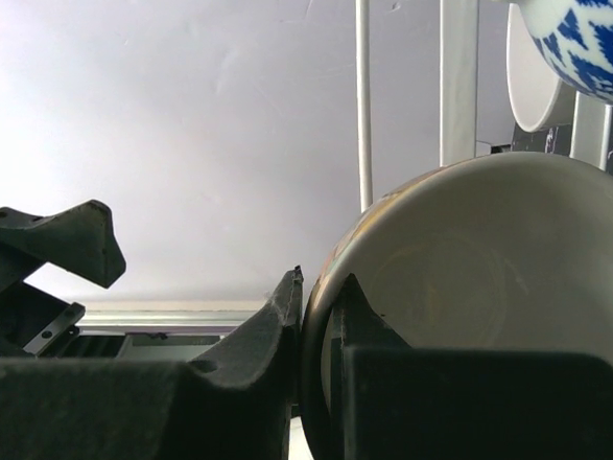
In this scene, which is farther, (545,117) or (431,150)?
(431,150)

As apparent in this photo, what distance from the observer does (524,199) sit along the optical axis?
13.5 cm

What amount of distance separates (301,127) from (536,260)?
42.7 centimetres

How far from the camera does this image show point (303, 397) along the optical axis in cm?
9.8

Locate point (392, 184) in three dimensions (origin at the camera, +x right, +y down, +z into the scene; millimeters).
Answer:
(113, -59, 586)

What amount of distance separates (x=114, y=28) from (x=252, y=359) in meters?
0.521

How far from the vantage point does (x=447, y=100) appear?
6.98 inches

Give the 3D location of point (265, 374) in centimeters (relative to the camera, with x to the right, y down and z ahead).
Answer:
(-0.6, 2.0, 6.5)

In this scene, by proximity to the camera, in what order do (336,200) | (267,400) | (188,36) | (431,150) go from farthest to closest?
1. (336,200)
2. (431,150)
3. (188,36)
4. (267,400)

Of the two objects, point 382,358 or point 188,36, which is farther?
point 188,36

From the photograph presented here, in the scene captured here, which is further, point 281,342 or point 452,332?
point 452,332

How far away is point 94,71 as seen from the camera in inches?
21.07

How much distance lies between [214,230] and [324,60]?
308 millimetres

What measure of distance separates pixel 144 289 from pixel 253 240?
0.245 metres

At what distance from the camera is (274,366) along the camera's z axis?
0.074 meters

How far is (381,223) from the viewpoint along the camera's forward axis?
113mm

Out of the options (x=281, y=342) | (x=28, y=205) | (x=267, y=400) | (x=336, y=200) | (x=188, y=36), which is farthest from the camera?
(x=28, y=205)

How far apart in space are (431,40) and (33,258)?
0.405m

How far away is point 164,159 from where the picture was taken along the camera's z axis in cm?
60.4

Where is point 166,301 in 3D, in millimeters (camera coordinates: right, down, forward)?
(-243, 125, 815)

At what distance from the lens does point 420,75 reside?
0.484m

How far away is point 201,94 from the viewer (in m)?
0.537

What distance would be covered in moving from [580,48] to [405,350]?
3.98 inches
